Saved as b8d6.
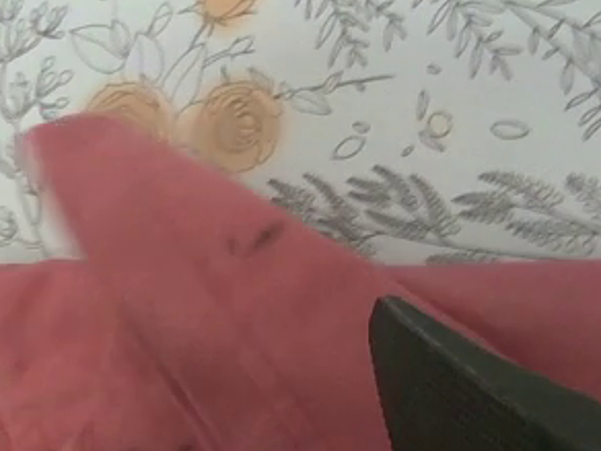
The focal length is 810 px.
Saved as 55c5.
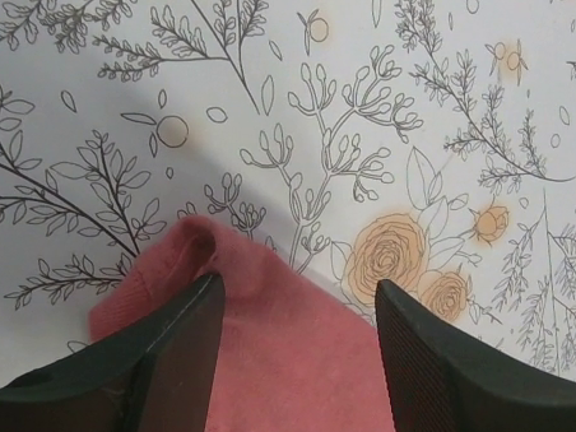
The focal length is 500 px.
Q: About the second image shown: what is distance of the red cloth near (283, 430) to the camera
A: 7.5 in
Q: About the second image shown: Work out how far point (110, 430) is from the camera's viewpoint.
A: 2.5 in
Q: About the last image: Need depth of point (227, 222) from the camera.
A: 6.2 in
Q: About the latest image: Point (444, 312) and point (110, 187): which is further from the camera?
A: Point (444, 312)
